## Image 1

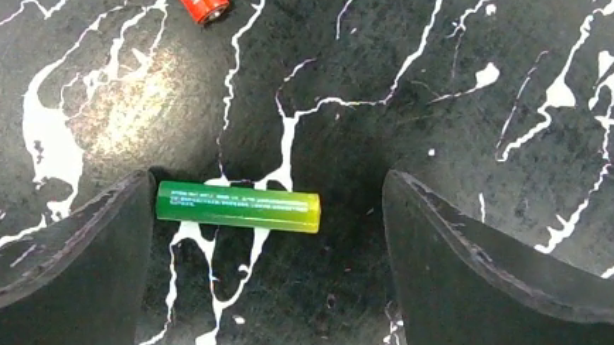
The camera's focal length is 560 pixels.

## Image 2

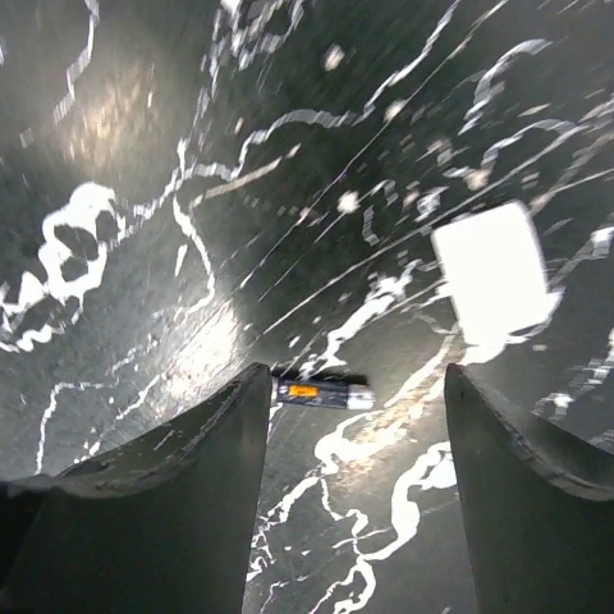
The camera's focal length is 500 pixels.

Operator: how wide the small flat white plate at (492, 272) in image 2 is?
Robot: Around 3.8 cm.
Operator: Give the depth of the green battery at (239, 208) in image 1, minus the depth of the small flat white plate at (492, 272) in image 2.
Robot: -5.1 cm.
